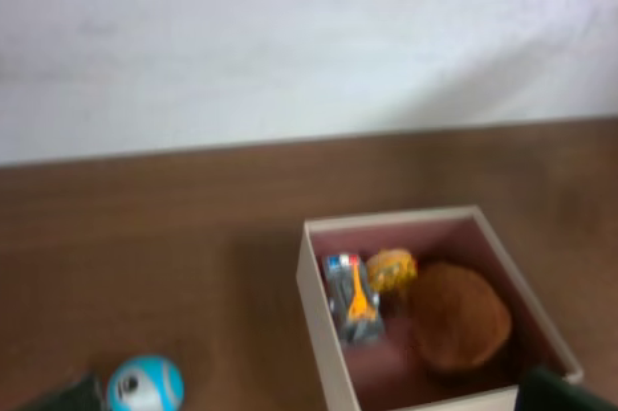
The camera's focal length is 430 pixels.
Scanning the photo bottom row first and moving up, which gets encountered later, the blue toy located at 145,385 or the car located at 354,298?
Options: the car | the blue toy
the car
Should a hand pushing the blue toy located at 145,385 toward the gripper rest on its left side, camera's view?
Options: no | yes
yes
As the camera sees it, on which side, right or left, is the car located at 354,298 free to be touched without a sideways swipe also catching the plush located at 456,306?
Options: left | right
left
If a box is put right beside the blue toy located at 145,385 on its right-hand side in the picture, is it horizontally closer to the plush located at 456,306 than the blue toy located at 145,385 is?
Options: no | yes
yes
